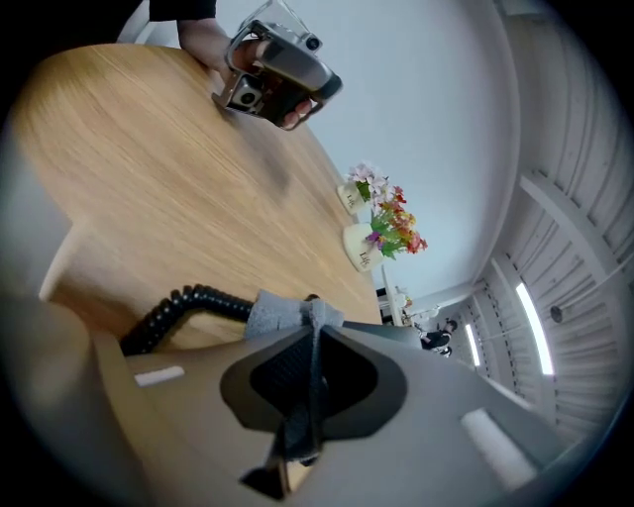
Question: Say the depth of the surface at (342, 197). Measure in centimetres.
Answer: 53.2

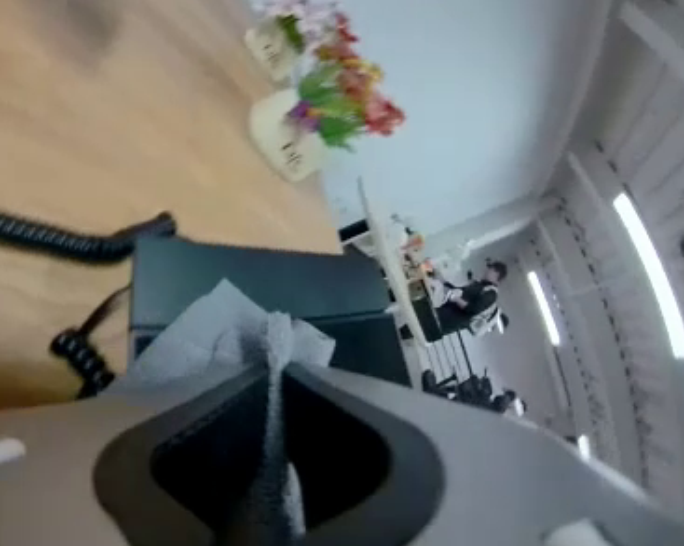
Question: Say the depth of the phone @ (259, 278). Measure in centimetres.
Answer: 15.5

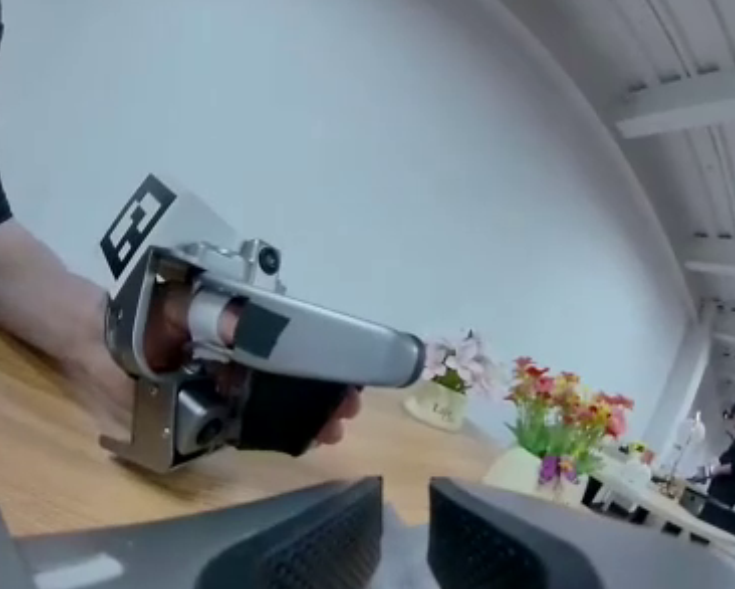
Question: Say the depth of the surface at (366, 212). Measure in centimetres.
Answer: 121.8

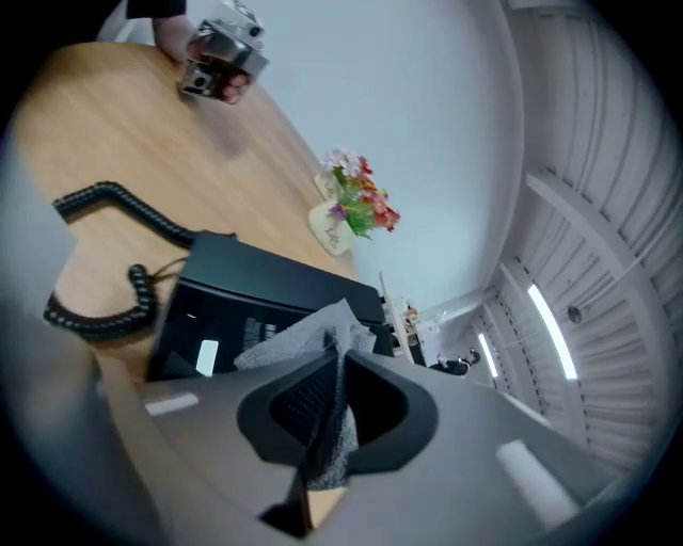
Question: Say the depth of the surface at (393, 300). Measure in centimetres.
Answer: 111.4

